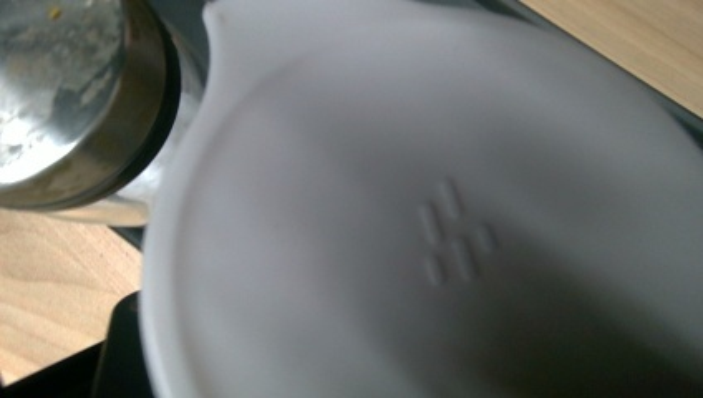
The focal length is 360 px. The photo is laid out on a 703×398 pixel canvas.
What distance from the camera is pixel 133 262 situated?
0.216m

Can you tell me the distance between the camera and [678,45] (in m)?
0.225

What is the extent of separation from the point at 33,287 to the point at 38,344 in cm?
3.3

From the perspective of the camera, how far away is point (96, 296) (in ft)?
0.704

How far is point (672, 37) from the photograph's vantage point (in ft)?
0.741

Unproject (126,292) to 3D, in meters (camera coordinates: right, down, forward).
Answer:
(-0.134, 0.056, 0.215)

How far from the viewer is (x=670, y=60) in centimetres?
22.4

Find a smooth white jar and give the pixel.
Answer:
(431, 231)

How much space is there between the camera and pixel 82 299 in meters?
0.214

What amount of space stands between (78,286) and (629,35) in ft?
1.226

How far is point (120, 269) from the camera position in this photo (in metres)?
0.216

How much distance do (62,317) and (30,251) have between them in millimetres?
45

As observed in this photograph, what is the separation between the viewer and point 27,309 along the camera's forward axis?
0.702 ft

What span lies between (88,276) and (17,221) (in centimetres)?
5.6

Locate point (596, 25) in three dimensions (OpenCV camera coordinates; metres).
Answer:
(0.156, -0.110, 0.227)
